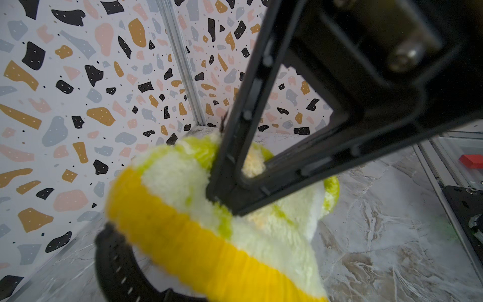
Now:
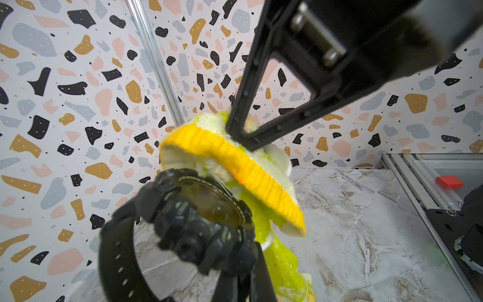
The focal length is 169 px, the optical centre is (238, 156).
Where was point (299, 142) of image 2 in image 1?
[313, 108]
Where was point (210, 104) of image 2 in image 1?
[221, 58]
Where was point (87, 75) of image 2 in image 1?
[84, 2]
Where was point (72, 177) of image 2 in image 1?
[73, 117]
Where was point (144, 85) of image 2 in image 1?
[149, 27]
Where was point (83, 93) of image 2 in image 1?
[81, 24]
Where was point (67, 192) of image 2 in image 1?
[69, 133]
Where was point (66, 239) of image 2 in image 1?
[70, 179]
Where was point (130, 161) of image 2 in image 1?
[134, 112]
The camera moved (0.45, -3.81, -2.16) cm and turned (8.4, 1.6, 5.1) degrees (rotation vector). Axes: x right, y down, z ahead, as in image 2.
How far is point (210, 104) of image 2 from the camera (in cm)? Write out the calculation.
Match in image 1: (221, 58)
Lens distortion: small, but non-square pixels can throw off triangulation
Estimated depth ~ 65.5 cm
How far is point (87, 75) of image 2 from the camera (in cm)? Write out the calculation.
Match in image 1: (84, 2)
Lens distortion: small, but non-square pixels can throw off triangulation
Estimated depth ~ 43.6 cm
